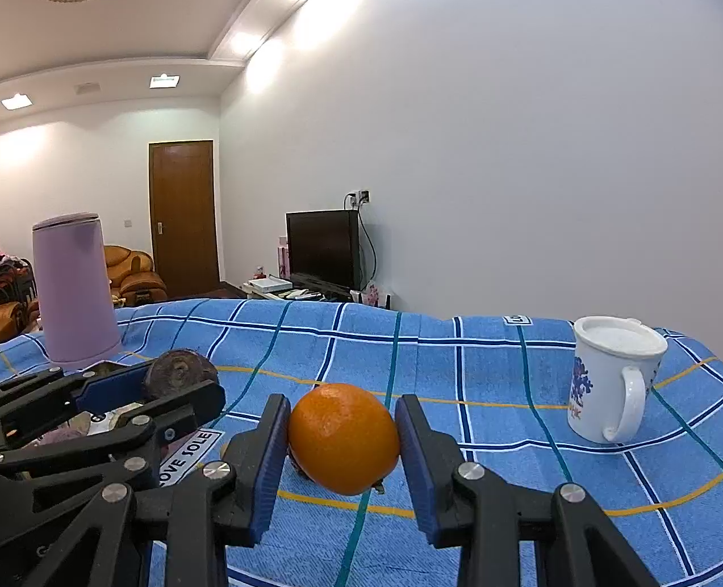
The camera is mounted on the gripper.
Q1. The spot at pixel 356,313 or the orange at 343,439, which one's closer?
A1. the orange at 343,439

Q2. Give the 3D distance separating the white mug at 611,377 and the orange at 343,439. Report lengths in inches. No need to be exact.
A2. 10 in

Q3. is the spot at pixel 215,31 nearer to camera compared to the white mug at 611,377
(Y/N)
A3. N

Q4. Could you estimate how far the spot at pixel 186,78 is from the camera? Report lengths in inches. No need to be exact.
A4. 126 in

